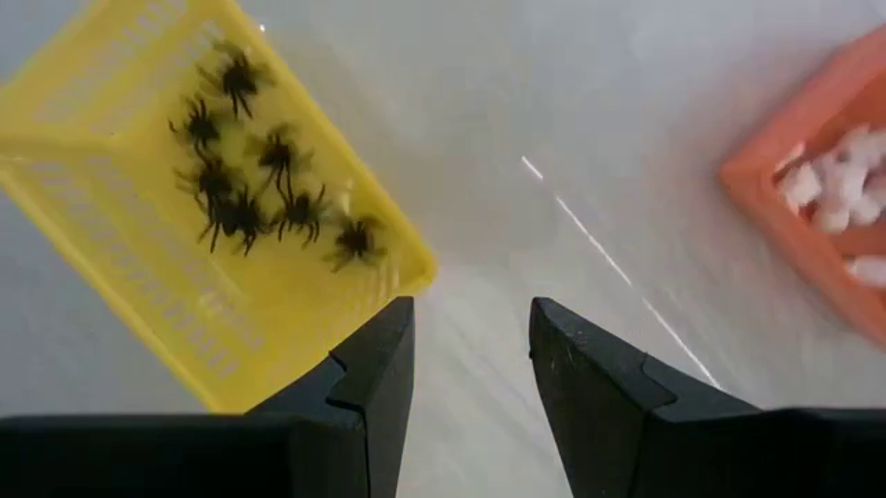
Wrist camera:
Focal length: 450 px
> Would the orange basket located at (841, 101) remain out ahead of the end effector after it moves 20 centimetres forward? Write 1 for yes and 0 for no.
0
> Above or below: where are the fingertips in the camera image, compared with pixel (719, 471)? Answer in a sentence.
The fingertips appear above pixel (719, 471) in the camera image.
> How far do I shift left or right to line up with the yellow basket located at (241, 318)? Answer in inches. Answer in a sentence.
Seen from the wrist camera, the yellow basket located at (241, 318) is offset from the fingertips by 4.3 inches left.
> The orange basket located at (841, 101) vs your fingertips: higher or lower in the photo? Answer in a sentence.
The orange basket located at (841, 101) is higher in the photo.
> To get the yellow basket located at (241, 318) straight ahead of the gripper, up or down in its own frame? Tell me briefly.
You'd move down.
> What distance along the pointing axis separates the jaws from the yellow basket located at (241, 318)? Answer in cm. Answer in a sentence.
In the pointing direction, the distance still to close between the jaws and the yellow basket located at (241, 318) is 9.9 centimetres.
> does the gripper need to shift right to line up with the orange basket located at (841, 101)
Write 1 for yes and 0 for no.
1
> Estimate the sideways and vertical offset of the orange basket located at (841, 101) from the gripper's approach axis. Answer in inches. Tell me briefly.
You'd move 5.5 inches right and 1.9 inches up.
